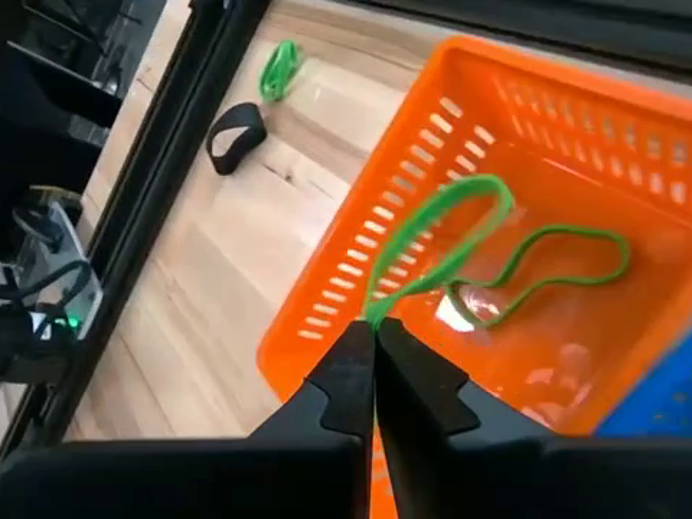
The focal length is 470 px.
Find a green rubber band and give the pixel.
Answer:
(441, 244)

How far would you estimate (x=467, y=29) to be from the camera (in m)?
0.23

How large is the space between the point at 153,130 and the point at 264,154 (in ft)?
0.47

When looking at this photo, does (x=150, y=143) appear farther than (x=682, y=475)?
Yes

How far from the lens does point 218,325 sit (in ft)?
1.04

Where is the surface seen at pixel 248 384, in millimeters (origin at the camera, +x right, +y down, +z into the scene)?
(-60, 77, 288)

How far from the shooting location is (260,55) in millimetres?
347

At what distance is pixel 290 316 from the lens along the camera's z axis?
199 millimetres

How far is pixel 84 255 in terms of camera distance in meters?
0.43

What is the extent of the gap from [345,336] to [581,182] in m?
0.14

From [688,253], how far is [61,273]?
0.47m

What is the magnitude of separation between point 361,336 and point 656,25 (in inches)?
6.47

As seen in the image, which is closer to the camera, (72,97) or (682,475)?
(682,475)

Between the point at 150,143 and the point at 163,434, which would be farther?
the point at 150,143

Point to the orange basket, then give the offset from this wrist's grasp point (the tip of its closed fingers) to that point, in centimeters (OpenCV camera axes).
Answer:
(613, 160), offset (8.3, -5.3, 5.1)

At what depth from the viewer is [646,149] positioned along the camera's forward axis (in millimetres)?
141

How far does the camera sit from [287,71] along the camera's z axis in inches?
12.53

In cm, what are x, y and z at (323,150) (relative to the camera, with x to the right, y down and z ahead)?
(-1.4, -6.6, 28.4)

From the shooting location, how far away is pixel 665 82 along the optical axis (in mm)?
170
